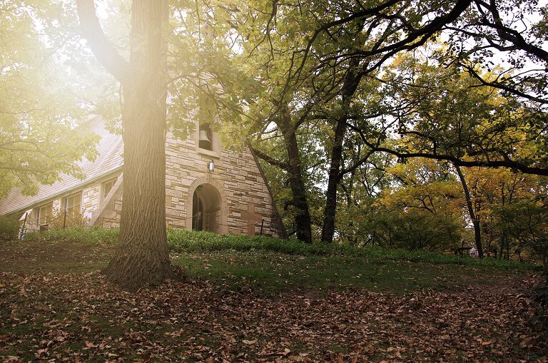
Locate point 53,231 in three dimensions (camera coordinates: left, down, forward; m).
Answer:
(7.06, 1.60, 14.74)

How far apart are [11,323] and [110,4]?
21.7 m

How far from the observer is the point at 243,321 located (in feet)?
24.2

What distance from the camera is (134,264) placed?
8.24 metres

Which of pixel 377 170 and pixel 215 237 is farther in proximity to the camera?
pixel 377 170

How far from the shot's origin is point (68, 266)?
381 inches

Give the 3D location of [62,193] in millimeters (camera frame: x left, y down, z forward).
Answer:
(9910, 568, 21531)

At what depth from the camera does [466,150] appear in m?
11.9

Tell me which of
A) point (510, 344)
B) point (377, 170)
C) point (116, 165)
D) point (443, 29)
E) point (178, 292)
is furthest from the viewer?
point (377, 170)

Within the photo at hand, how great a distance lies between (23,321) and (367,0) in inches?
353

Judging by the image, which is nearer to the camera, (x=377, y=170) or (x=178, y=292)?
(x=178, y=292)

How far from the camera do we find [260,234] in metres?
18.9

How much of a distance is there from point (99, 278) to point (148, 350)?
124 inches

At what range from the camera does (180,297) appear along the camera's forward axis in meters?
7.91

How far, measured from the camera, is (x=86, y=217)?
17.9m

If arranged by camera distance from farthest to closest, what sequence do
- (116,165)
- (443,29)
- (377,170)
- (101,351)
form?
(377,170), (116,165), (443,29), (101,351)

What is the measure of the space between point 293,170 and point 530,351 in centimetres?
1304

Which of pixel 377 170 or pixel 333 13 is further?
pixel 377 170

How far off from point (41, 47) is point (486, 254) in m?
24.7

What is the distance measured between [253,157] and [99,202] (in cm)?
660

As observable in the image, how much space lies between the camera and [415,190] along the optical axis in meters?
20.7

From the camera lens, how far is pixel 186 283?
861 centimetres

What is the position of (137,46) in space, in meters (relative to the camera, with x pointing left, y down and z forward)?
(2.70, -2.66, 9.08)
